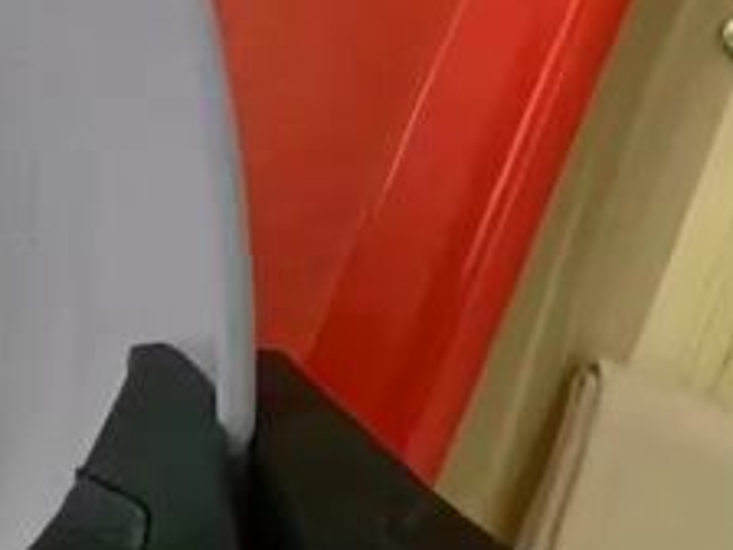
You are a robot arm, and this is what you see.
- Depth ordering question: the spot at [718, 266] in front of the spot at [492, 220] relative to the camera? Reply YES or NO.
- NO
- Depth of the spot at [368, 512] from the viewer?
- 2.9 inches
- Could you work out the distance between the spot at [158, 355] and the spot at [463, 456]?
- 4.8 inches
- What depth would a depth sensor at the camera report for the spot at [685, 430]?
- 8.7 inches
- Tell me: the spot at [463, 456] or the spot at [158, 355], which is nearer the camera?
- The spot at [158, 355]
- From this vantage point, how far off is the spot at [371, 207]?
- 7.9 inches
